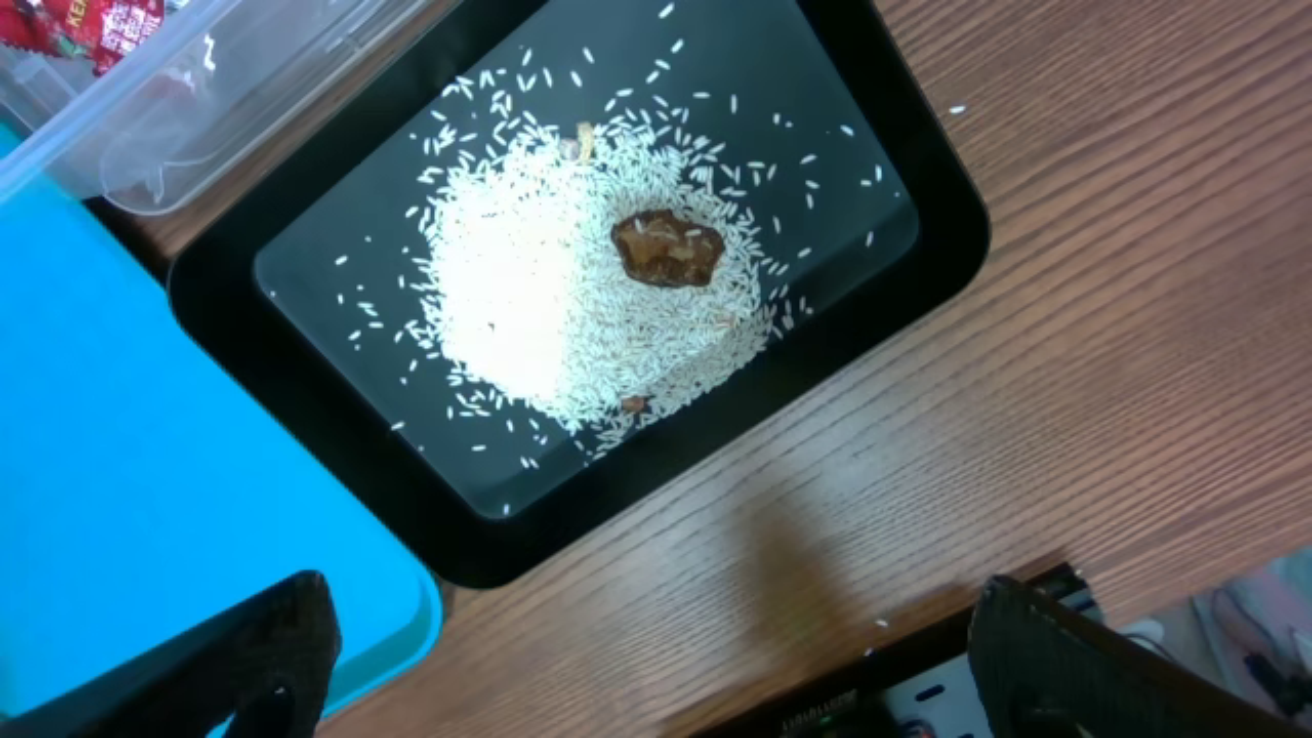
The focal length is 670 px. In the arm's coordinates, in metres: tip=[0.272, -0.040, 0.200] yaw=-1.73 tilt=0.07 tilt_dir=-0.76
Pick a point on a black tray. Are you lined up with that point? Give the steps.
Black tray: pixel (876, 285)
Where the gripper would land: (634, 284)
Error right in the picture ≈ 0.105 m
Error up in the picture ≈ -0.004 m
Picture right, in the arm's axes = (cos(yaw), sin(yaw)) = (cos(-1.73), sin(-1.73)) = (-0.159, -0.987)
Picture up, in the arm's axes = (-sin(yaw), cos(yaw)) = (0.987, -0.159)
Move = error right × picture right + error up × picture up = 0.105 × (-0.159, -0.987) + (-0.004) × (0.987, -0.159) = (-0.021, -0.103) m
New position = tip + move = (0.272, -0.040) + (-0.021, -0.103) = (0.251, -0.143) m
Length of the move = √((-0.021)² + (-0.103)²) = 0.105 m
Lined up (within 0.02 m)? 0.105 ≥ 0.02, so no
